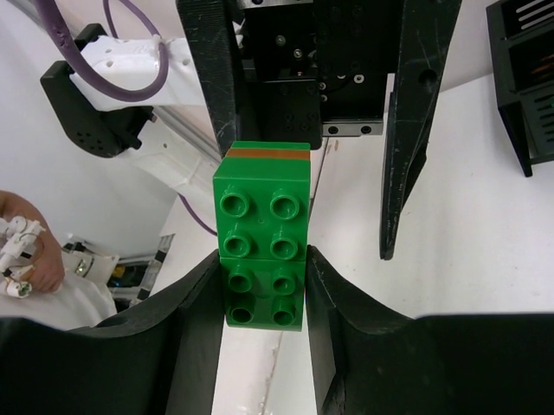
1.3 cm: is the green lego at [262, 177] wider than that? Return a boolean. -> true
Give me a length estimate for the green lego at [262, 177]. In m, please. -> 0.073 m
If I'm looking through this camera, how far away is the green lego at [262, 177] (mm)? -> 111 mm
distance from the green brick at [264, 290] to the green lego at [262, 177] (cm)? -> 4.4 cm
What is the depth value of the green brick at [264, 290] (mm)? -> 128 mm
